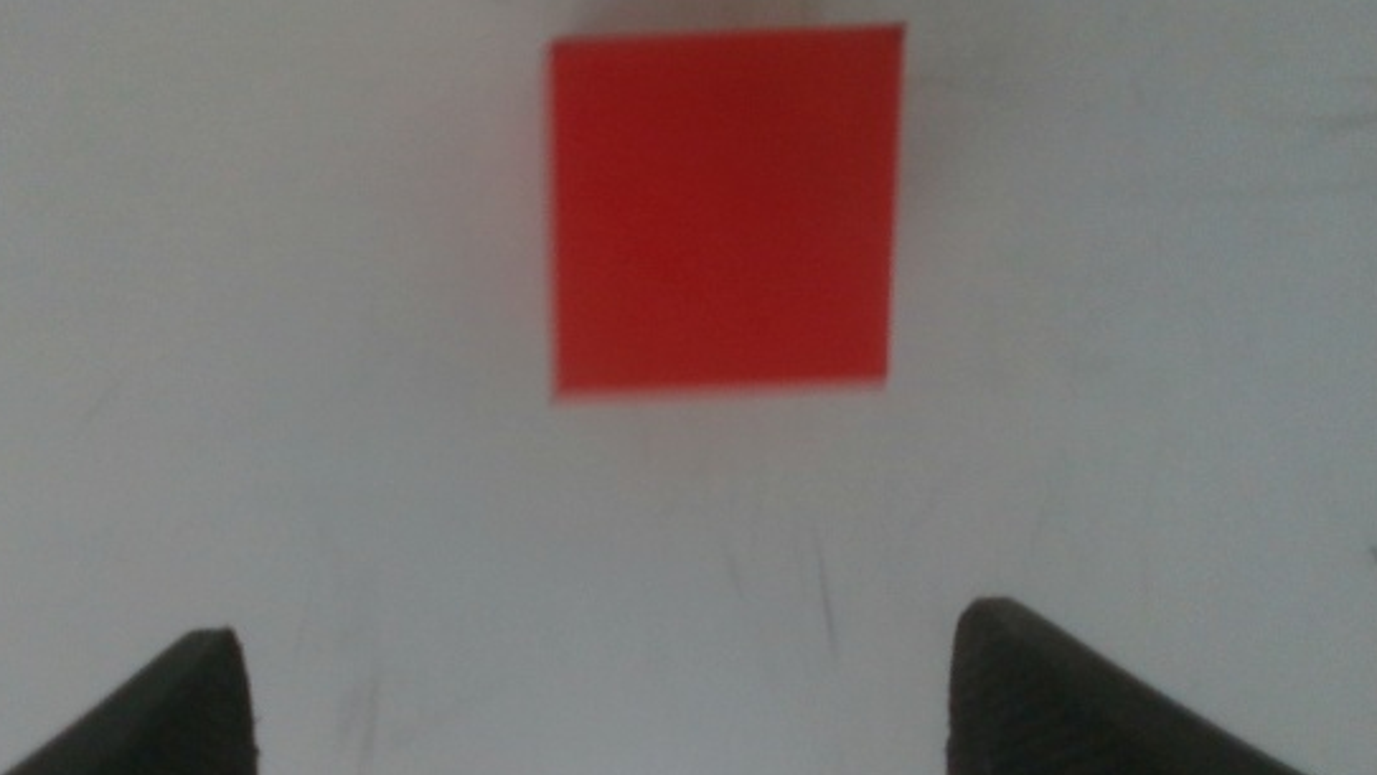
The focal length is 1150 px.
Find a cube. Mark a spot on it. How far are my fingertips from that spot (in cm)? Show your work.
Where the fingertips would meet: at (614, 709), depth ≈ 11.9 cm
Cube: at (727, 207), depth ≈ 16.5 cm
Forward = object depth - fingertip depth = 16.5 - 11.9 = 4.6 cm
Right of the fingertips ≈ 1.8 cm
Down from the fingertips ≈ -6.0 cm
Distance = sqrt(forward^2 + right^2 + down^2) = sqrt(4.6^2 + 1.8^2 + (-6.0)^2) = 7.8 cm
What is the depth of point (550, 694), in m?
0.24
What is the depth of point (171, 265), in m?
0.22
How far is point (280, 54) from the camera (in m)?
0.21
